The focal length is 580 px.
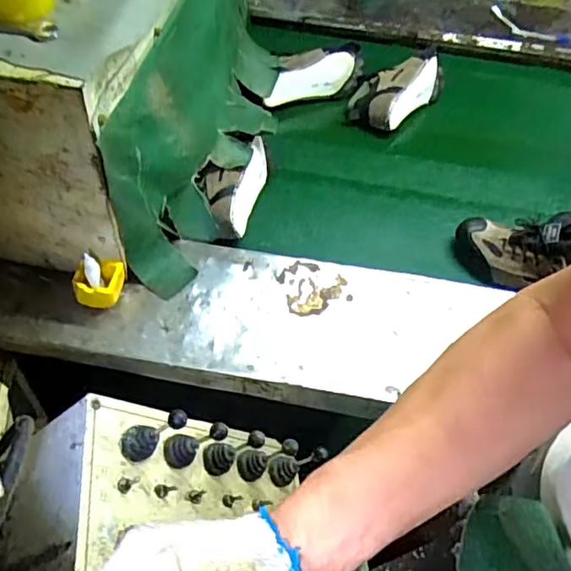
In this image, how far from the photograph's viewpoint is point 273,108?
3.955 feet

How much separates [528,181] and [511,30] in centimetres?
43.9

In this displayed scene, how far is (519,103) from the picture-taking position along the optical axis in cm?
131.9

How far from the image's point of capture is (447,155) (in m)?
1.19

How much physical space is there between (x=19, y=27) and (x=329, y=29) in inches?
34.71

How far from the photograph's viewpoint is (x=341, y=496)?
348 millimetres

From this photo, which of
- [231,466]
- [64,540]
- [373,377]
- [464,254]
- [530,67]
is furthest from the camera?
[530,67]

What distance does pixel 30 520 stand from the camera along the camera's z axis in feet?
2.14

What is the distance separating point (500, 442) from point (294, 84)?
3.225 feet

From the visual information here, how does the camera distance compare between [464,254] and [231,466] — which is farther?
[464,254]

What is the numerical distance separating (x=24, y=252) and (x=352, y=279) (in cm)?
50.3

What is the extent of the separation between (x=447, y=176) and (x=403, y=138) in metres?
0.15

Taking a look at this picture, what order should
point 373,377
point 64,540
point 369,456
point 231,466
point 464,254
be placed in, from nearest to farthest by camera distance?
point 369,456
point 64,540
point 231,466
point 373,377
point 464,254

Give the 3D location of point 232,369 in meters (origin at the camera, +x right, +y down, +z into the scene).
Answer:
(-0.075, 0.119, 0.818)

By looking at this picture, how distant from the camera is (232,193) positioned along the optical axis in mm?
978

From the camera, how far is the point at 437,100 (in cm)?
129.9

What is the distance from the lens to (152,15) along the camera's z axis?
798 millimetres

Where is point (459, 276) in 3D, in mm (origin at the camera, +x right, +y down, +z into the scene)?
(325, -17, 1085)

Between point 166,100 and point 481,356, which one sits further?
point 166,100

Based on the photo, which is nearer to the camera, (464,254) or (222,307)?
(222,307)

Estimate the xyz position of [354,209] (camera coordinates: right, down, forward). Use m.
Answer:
(0.132, -0.145, 1.110)

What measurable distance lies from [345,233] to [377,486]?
30.64 inches

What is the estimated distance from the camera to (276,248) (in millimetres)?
1008
